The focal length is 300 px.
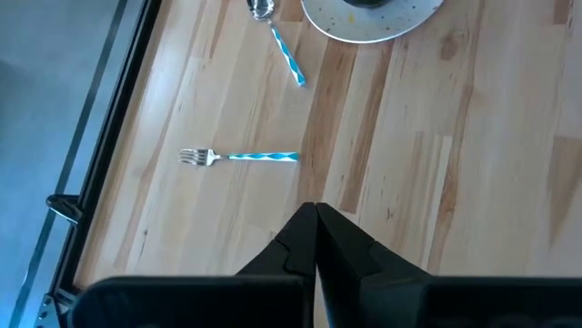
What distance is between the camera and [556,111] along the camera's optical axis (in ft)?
1.03

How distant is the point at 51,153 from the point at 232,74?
193.7cm

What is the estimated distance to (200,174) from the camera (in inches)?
17.01

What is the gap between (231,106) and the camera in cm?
43.7

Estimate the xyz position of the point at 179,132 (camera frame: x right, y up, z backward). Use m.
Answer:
(-0.176, 0.053, -0.456)

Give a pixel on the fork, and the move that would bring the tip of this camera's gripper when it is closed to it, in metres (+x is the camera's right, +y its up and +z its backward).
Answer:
(242,157), offset (-0.081, 0.032, -0.302)

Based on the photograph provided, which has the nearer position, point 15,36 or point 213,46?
point 213,46

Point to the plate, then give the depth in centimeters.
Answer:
(365, 26), 39.4 centimeters

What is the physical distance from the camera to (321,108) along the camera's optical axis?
39.4 centimetres

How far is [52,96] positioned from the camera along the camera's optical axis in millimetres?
1879

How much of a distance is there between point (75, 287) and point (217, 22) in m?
0.48

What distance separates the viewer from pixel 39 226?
1.71 meters

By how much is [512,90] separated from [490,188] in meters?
0.11

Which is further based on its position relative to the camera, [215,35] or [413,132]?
[215,35]

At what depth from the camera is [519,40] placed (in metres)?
0.34

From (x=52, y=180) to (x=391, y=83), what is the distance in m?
2.10

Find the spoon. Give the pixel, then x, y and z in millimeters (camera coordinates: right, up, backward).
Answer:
(276, 41), at (-24, 184, -432)

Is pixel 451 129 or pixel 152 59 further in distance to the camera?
pixel 152 59

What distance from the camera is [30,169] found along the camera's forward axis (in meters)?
1.82

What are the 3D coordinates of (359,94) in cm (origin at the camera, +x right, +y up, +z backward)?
(8.6, 9.4, -38.2)
